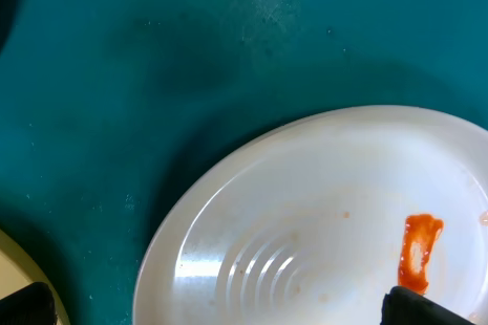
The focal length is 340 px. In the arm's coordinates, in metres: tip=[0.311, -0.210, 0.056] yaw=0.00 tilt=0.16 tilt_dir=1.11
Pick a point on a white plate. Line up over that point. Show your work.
White plate: at (267, 278)
Going straight down, the gripper lands at: (207, 222)
Gap right in the image ≈ 0.028 m
Gap up in the image ≈ -0.032 m
Image right, in the arm's axes = (cos(yaw), sin(yaw)) = (cos(0.00), sin(0.00)) = (1.000, 0.000)
Image up, in the arm's axes = (-sin(yaw), cos(yaw)) = (0.000, 1.000)
Move = gap right × image right + gap up × image up = 0.028 × (1.000, 0.000) + (-0.032) × (0.000, 1.000) = (0.028, -0.032) m
Goal = tip + move = (0.311, -0.210) + (0.028, -0.032) = (0.339, -0.242) m
Length of the move = √(0.028² + (-0.032)²) = 0.043 m
Lined up to begin with (within 0.02 m)? 0.043 ≥ 0.02, so no
